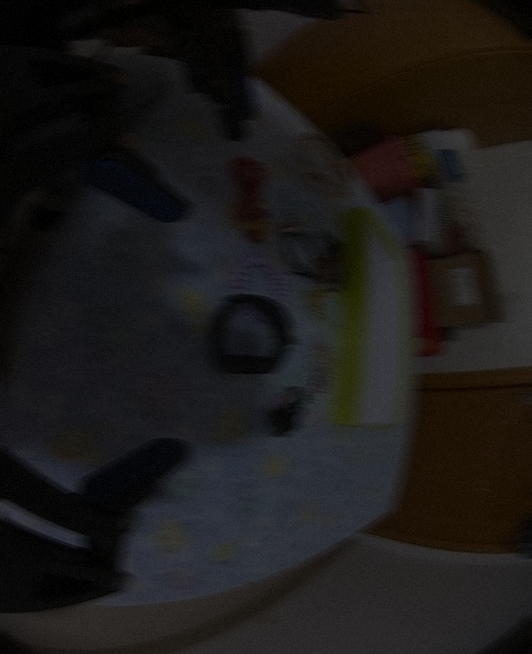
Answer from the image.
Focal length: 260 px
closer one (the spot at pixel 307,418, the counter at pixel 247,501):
The counter at pixel 247,501
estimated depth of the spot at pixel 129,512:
6 cm
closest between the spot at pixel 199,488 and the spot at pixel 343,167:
The spot at pixel 199,488
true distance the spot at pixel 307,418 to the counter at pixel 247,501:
9 cm
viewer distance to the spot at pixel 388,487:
37 cm
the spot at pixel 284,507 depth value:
20 cm
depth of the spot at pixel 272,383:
21 cm
